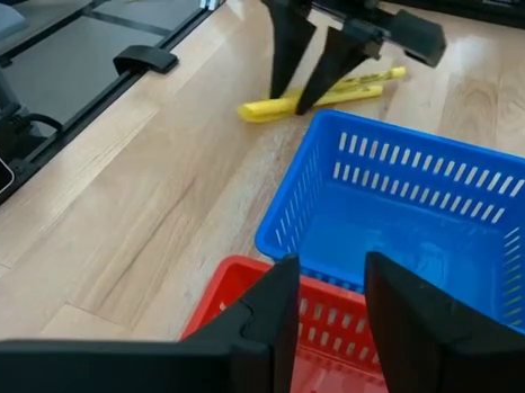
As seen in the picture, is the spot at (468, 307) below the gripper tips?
Yes.

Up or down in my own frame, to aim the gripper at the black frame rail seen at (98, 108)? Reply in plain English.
To aim directly at the black frame rail seen at (98, 108), the end effector must shift, in its own frame, up.

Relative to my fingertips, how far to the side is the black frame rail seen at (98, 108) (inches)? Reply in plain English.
Measured sideways from the fingers, the position of the black frame rail seen at (98, 108) is 7.2 inches to the left.

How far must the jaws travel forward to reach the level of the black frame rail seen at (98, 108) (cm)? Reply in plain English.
Measured along the approach axis, the fingertips are short of the black frame rail seen at (98, 108) by 23.0 centimetres.

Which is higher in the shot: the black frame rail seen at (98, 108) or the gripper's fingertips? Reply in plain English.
In the shot, the black frame rail seen at (98, 108) appears higher than the gripper's fingertips.

